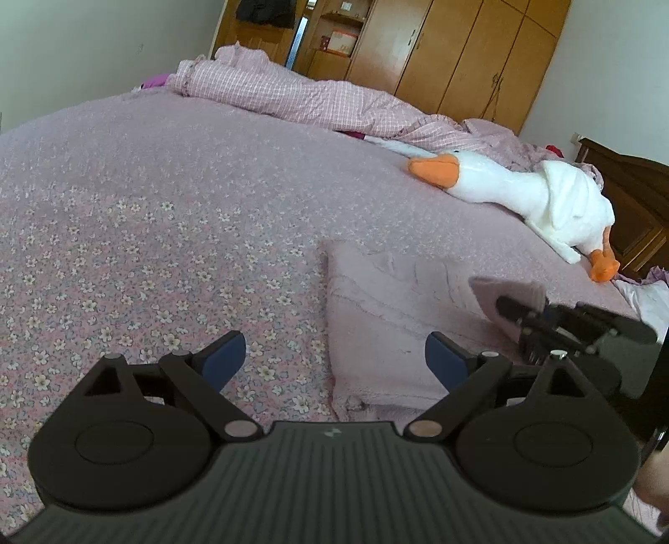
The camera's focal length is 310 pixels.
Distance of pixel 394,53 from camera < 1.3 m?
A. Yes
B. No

B. No

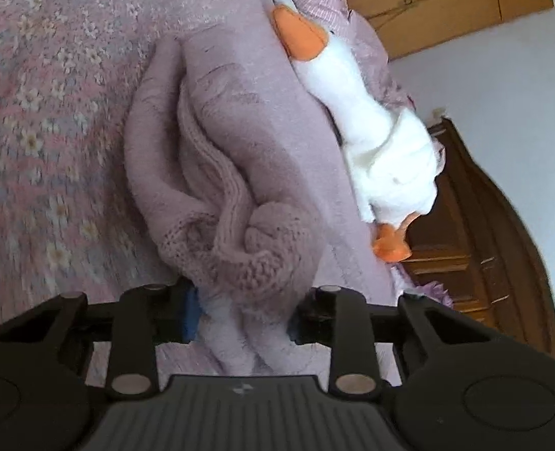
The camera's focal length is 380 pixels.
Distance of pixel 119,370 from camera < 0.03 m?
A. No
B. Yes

A. No

